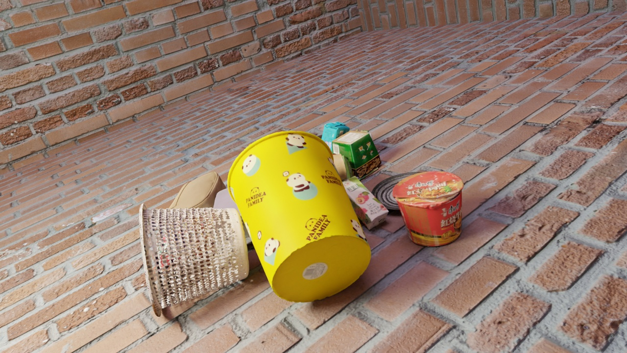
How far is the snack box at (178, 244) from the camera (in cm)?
110.4
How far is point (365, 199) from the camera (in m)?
0.999
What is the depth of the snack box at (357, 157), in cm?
127.2
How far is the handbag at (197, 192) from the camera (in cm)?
126.5
